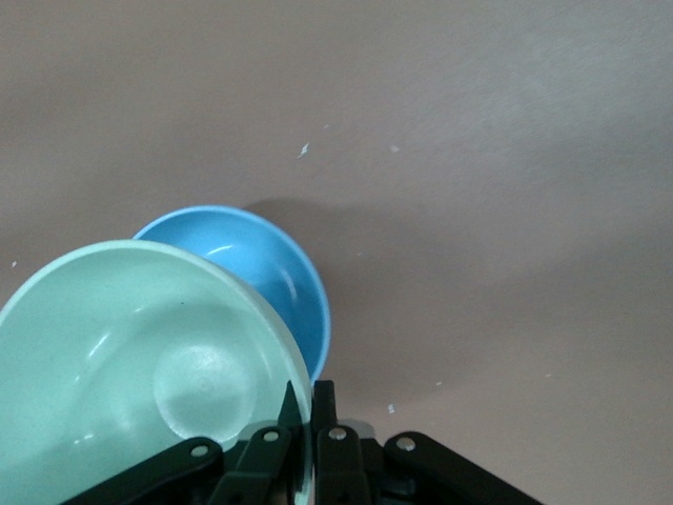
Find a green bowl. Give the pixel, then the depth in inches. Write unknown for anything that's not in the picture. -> (127, 348), 7.2in
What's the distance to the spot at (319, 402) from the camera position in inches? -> About 5.5in.
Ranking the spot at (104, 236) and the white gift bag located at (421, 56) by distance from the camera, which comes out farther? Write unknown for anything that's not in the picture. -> unknown
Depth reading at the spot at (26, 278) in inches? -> About 12.0in.
